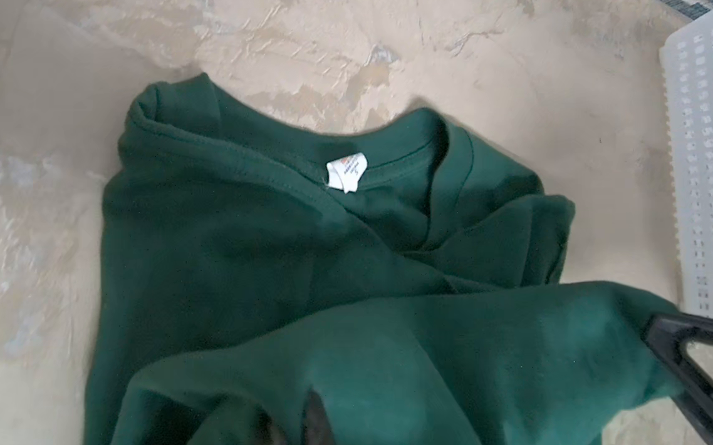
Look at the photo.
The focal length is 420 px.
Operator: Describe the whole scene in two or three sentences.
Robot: A dark green garment with a white tag inside its neckline lies on a mottled beige surface. Dark gripper parts show at the bottom and right edges, and the cloth is raised near them. Part of a white plastic object with small holes is visible at the right edge.
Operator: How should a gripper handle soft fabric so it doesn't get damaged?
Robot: Grip gently and avoid yanking.
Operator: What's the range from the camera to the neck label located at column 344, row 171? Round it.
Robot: around 9 in
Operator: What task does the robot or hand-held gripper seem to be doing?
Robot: Folding or moving a garment.
